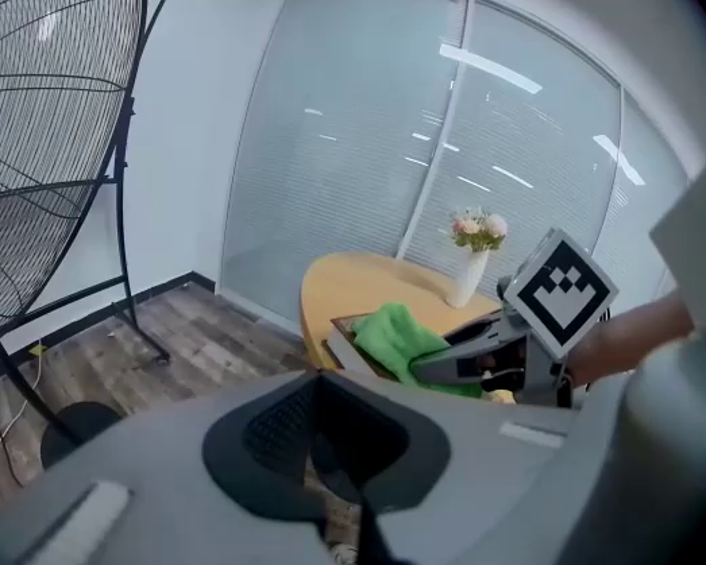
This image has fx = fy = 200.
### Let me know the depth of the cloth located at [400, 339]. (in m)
0.24m.

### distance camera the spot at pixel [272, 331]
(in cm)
127cm.

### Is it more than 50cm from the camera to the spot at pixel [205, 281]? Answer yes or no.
Yes.

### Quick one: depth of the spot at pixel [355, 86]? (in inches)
31in.

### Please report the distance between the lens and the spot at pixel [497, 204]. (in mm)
894mm.

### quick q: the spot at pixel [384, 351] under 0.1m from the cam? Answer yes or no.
No.

